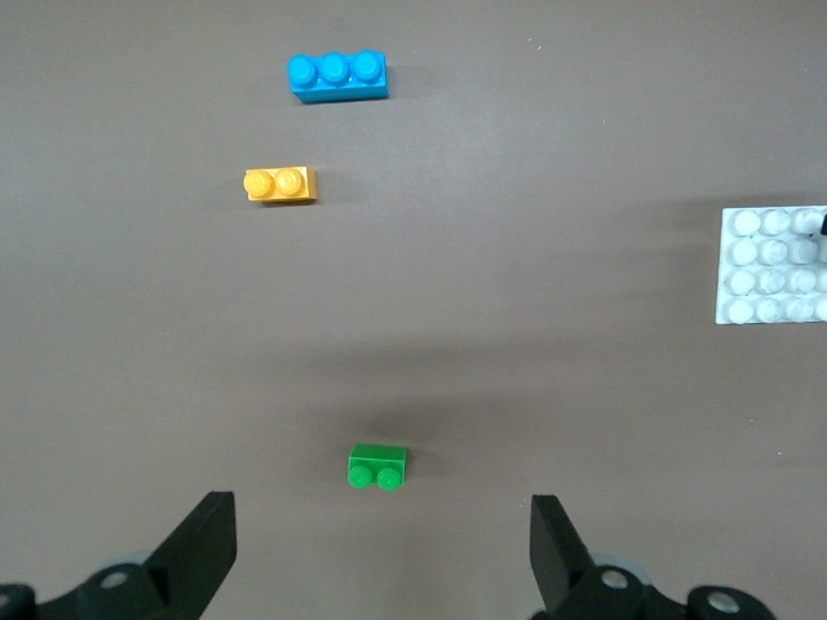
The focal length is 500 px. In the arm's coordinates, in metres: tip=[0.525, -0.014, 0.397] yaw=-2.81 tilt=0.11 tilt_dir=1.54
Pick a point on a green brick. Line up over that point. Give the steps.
Green brick: at (377, 465)
Going straight down, the gripper lands at: (422, 302)
Gap right in the image ≈ -0.051 m
Gap up in the image ≈ -0.175 m
Image right, in the arm's axes = (cos(yaw), sin(yaw)) = (cos(-2.81), sin(-2.81)) = (-0.946, -0.326)
Image up, in the arm's axes = (-sin(yaw), cos(yaw)) = (0.326, -0.946)
Move = gap right × image right + gap up × image up = -0.051 × (-0.946, -0.326) + (-0.175) × (0.326, -0.946) = (-0.009, 0.182) m
New position = tip + move = (0.525, -0.014) + (-0.009, 0.182) = (0.516, 0.168) m
Length of the move = √((-0.009)² + 0.182²) = 0.182 m
Lined up before the move (within 0.02 m)? 0.182 ≥ 0.02, so no
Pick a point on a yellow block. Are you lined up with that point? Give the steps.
Yellow block: at (265, 184)
Going straight down, the gripper lands at: (422, 302)
Gap right in the image ≈ -0.152 m
Gap up in the image ≈ 0.129 m
Image right, in the arm's axes = (cos(yaw), sin(yaw)) = (cos(-2.81), sin(-2.81)) = (-0.946, -0.326)
Image up, in the arm's axes = (-sin(yaw), cos(yaw)) = (0.326, -0.946)
Move = gap right × image right + gap up × image up = -0.152 × (-0.946, -0.326) + 0.129 × (0.326, -0.946) = (0.186, -0.072) m
New position = tip + move = (0.525, -0.014) + (0.186, -0.072) = (0.711, -0.086) m
Length of the move = √(0.186² + (-0.072)²) = 0.199 m
Lined up (within 0.02 m)? 0.199 ≥ 0.02, so no
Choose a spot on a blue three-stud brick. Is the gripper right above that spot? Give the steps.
Blue three-stud brick: at (334, 76)
Going straight down, the gripper lands at: (422, 302)
Gap right in the image ≈ -0.080 m
Gap up in the image ≈ 0.228 m
Image right, in the arm's axes = (cos(yaw), sin(yaw)) = (cos(-2.81), sin(-2.81)) = (-0.946, -0.326)
Image up, in the arm's axes = (-sin(yaw), cos(yaw)) = (0.326, -0.946)
Move = gap right × image right + gap up × image up = -0.080 × (-0.946, -0.326) + 0.228 × (0.326, -0.946) = (0.150, -0.190) m
New position = tip + move = (0.525, -0.014) + (0.150, -0.190) = (0.675, -0.204) m
Length of the move = √(0.150² + (-0.190)²) = 0.242 m
Lined up (within 0.02 m)? 0.242 ≥ 0.02, so no
